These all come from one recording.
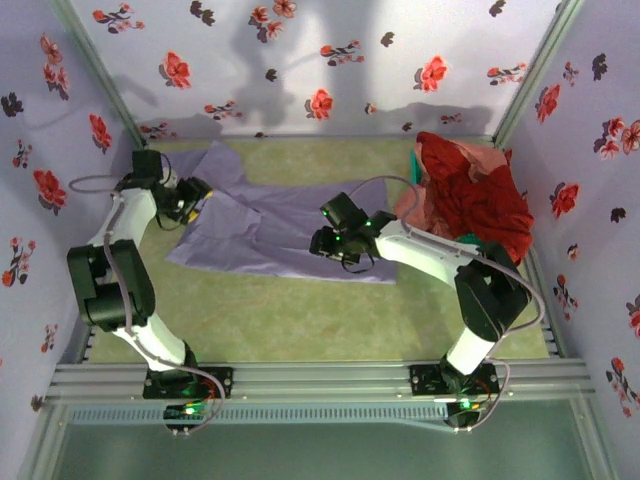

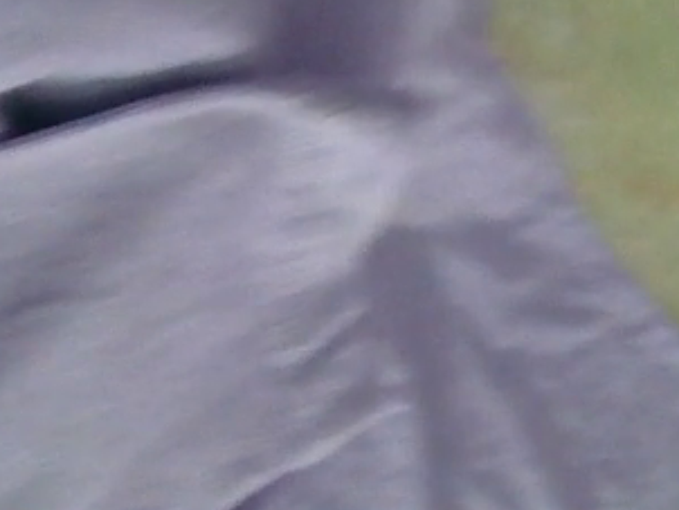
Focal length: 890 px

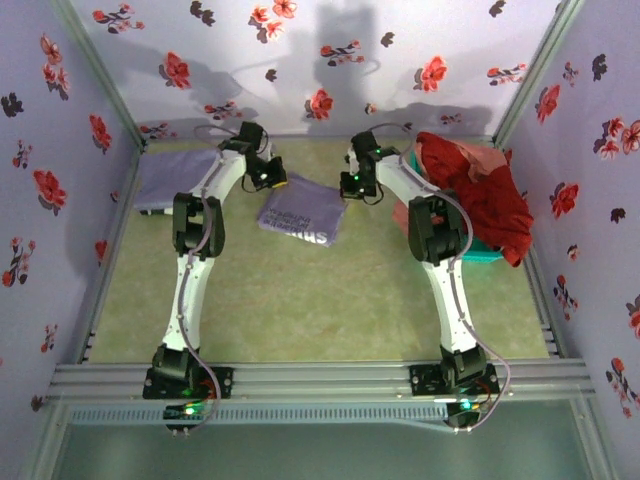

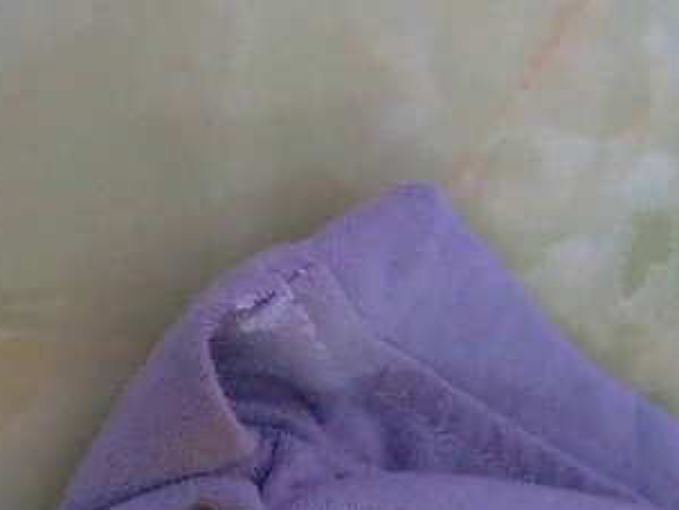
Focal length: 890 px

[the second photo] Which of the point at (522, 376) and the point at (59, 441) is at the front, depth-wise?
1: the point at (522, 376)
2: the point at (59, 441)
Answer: 2
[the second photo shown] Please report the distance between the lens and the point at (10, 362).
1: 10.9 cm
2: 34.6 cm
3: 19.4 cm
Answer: 3
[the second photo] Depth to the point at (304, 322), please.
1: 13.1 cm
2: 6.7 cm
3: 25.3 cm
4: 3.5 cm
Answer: 3
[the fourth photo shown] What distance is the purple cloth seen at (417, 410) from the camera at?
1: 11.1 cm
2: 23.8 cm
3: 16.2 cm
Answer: 1
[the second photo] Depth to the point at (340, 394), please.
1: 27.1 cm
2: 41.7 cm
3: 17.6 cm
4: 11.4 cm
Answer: 1
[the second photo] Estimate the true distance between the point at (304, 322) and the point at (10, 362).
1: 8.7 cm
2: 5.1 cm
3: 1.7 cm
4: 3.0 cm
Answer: 1
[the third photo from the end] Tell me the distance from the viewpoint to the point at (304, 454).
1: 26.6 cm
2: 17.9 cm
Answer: 1
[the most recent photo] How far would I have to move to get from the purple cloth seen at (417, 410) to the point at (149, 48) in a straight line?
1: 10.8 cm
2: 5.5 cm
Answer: 2
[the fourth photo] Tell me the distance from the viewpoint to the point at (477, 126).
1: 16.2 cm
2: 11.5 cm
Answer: 2
